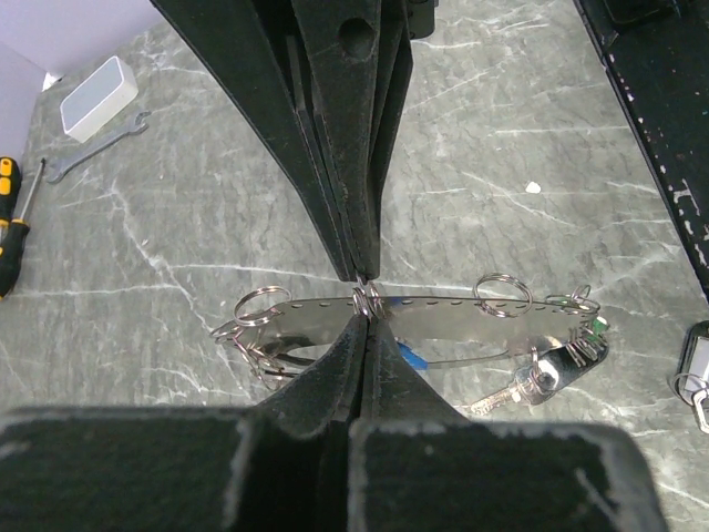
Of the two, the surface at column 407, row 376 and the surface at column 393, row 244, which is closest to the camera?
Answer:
Closer: the surface at column 407, row 376
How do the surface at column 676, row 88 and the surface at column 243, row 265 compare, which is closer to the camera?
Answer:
Should be the surface at column 676, row 88.
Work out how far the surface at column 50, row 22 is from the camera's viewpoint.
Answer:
71.0 centimetres or so.
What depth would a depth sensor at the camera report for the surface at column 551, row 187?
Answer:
Roughly 32.3 centimetres from the viewpoint.
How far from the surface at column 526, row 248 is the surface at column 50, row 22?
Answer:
75.2 centimetres or so.
